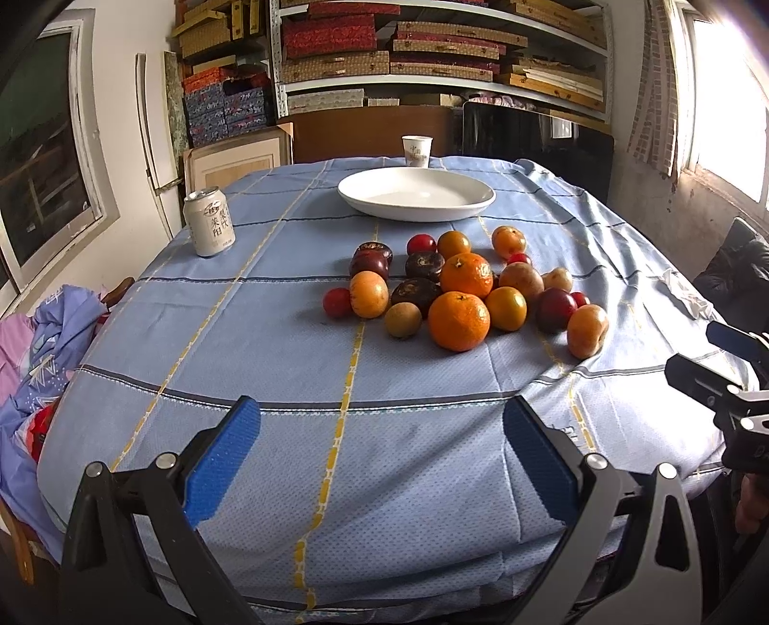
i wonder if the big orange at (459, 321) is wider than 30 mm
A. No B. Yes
B

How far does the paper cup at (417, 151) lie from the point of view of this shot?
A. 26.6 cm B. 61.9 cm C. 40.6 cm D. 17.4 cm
B

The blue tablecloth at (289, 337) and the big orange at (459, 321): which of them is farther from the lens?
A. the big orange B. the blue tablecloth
B

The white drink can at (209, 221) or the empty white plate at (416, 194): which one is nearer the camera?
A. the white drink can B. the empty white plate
A

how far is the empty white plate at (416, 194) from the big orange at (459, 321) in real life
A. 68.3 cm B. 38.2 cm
B

